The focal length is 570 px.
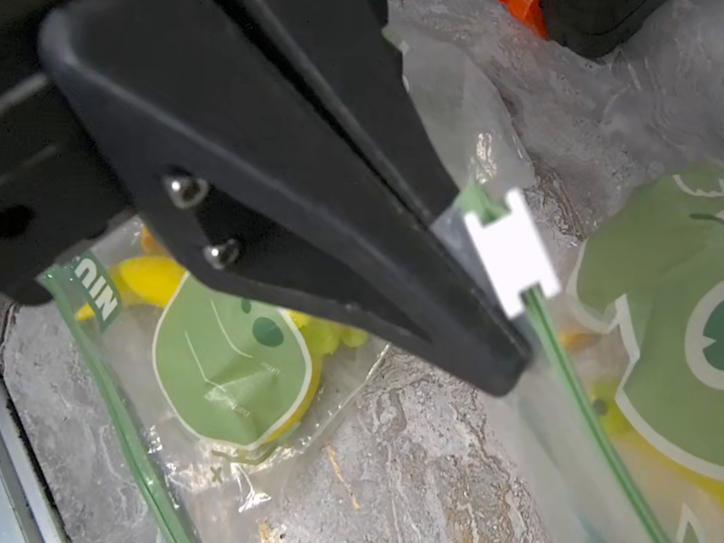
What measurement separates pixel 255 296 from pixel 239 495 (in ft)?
0.925

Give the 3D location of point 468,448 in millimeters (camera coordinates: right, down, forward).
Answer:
(65, 99, 335)

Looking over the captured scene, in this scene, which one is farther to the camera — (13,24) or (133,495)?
(133,495)

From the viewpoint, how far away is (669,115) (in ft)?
1.211

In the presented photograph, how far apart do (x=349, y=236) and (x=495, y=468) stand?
275 mm

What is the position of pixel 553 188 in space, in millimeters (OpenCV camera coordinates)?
(134, -54, 378)

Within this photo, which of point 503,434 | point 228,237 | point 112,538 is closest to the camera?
point 228,237

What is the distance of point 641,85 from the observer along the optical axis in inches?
15.16

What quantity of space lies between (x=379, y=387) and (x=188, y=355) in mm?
110

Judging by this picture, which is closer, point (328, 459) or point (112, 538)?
point (328, 459)

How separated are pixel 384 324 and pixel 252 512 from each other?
298 millimetres

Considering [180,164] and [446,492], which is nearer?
[180,164]

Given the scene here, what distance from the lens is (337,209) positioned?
8.8 cm

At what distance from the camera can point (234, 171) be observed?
0.091 m

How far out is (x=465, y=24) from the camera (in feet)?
1.494

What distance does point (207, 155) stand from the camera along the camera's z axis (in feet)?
0.298

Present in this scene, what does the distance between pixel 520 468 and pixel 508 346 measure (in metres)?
0.261

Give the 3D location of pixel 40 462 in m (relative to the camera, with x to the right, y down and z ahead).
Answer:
(-0.200, 0.117, 0.435)

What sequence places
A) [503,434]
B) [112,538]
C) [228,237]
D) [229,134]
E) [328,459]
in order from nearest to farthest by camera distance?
[229,134] < [228,237] < [503,434] < [328,459] < [112,538]

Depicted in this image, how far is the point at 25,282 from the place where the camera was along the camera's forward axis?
0.410 feet

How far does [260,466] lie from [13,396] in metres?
0.196

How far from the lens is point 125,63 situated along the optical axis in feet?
0.291

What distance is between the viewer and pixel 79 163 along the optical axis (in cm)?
11.0
